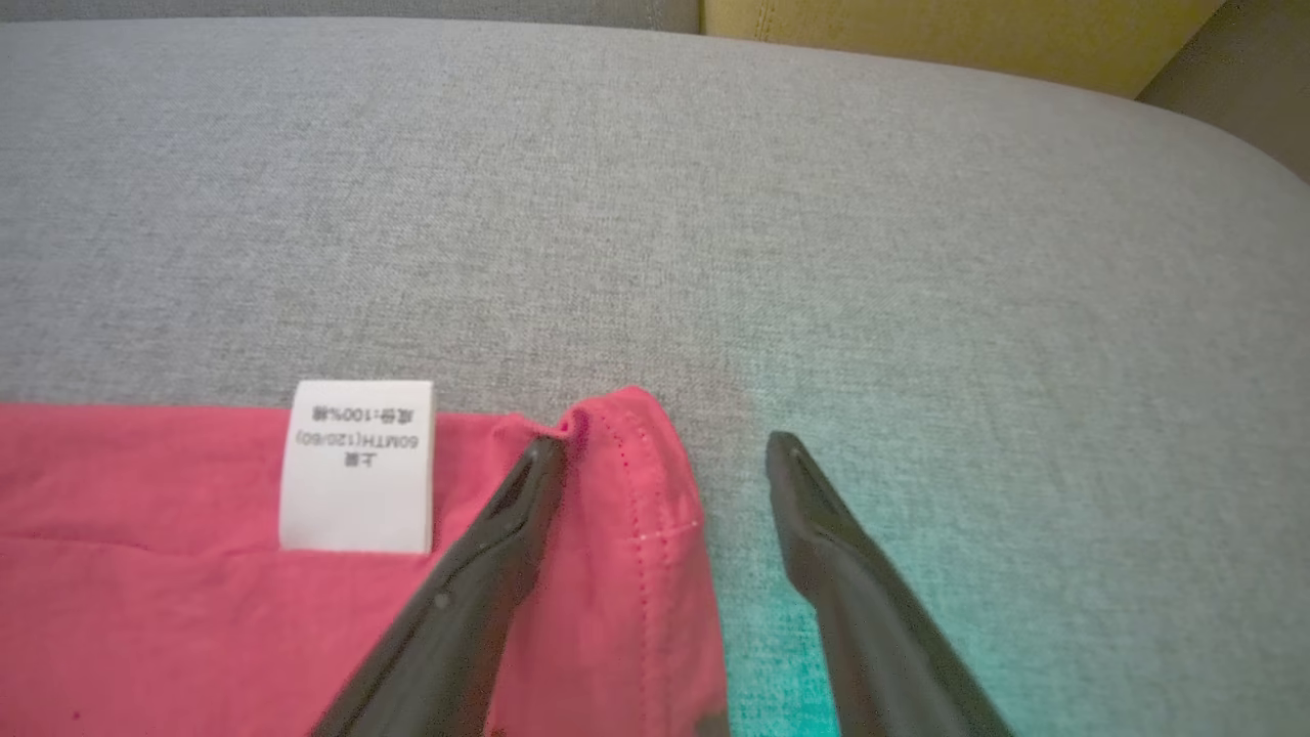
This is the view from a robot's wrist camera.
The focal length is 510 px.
Let me check the distance from the white label at (356, 462) to the red garment at (184, 631). Measure in metres. Roughly is fine. 0.04 metres
gripper aperture needed for the white label, in metres? Roughly is fine. 0.03 metres
what depth is the red garment at
Measure in metres. Roughly is fine. 0.09 metres
